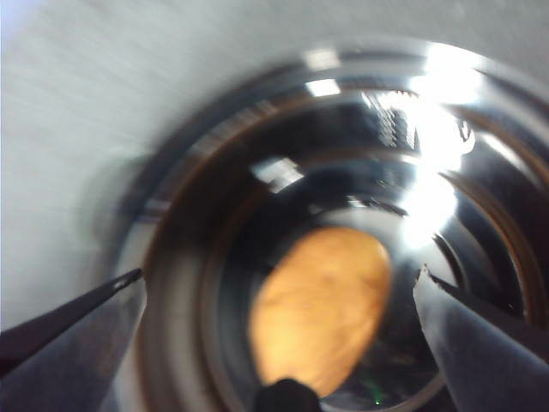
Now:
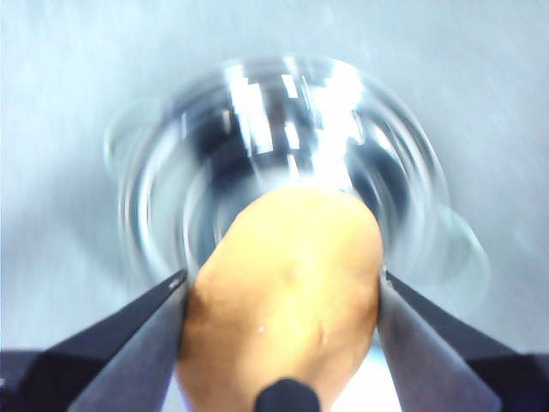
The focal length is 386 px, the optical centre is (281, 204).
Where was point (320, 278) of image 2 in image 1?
moved
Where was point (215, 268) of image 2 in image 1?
moved
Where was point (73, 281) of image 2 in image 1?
hidden
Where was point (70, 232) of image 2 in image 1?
hidden
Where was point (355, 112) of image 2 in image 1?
[458, 118]
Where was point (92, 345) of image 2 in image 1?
on the gripper
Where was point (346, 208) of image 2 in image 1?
moved
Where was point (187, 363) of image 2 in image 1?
moved
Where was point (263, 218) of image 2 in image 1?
moved
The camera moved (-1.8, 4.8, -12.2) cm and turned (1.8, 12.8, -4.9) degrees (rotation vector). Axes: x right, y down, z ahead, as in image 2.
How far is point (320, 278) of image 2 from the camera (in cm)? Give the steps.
In image 1: it moved, so can't triangulate
Estimated depth ≈ 10.2 cm
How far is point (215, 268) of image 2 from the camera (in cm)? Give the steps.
In image 1: it moved, so can't triangulate
Estimated depth ≈ 11.4 cm
